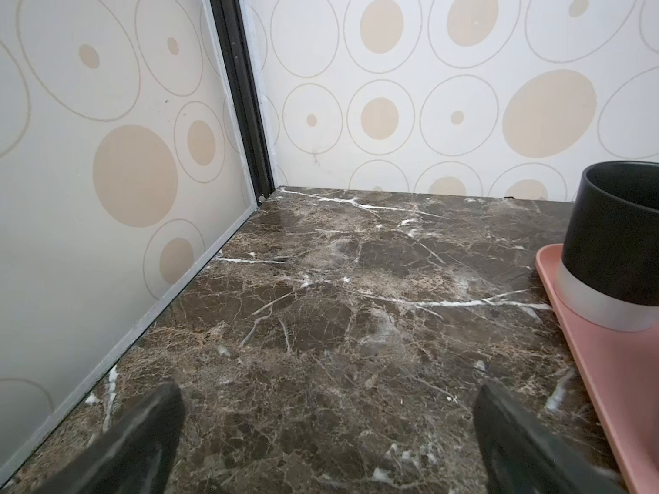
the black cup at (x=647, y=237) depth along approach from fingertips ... 102 mm
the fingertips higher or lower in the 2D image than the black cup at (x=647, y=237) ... lower
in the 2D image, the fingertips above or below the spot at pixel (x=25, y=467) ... above
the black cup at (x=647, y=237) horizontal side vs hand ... right
